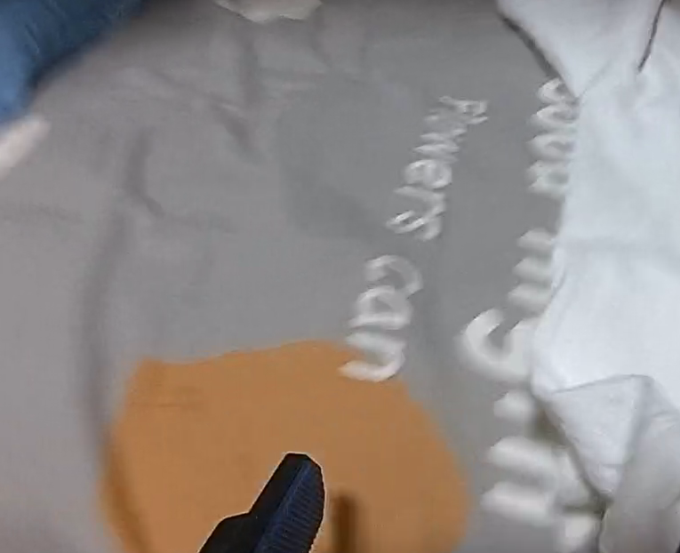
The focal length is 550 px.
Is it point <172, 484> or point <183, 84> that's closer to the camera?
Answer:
point <172, 484>
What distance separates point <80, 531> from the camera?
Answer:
approx. 15.0 cm
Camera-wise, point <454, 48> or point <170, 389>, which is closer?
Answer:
point <170, 389>
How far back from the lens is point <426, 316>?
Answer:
approx. 16.9 cm
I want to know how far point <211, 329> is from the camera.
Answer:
approx. 18.7 cm
